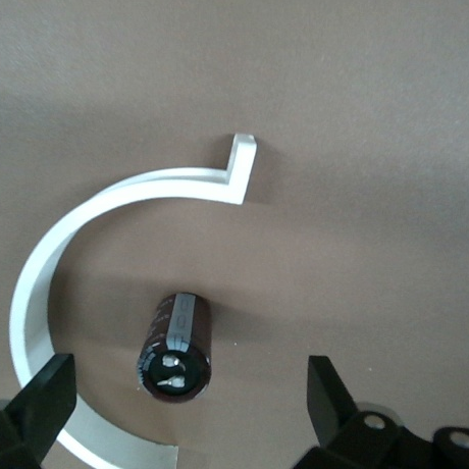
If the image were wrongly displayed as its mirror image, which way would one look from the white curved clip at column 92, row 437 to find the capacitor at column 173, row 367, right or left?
left
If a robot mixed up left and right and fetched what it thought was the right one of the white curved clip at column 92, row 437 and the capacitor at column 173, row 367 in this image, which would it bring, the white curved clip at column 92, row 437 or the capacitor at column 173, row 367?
the white curved clip
